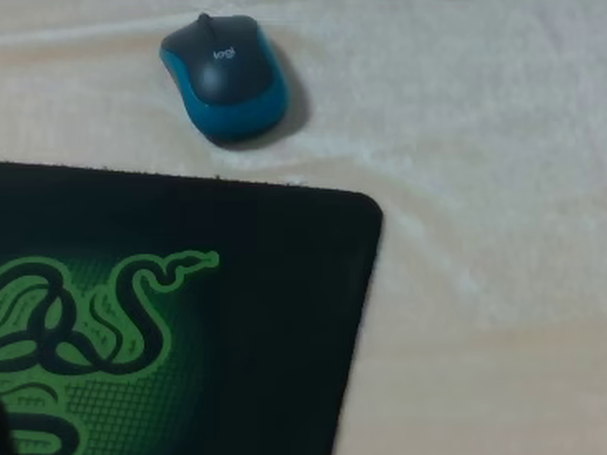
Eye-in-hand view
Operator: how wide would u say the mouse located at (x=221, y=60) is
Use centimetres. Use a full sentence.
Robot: The real-world width of the mouse located at (x=221, y=60) is close to 5.4 centimetres.
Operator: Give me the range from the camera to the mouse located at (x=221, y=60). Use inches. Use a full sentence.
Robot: Looking through the camera, the mouse located at (x=221, y=60) is about 20.1 inches away.
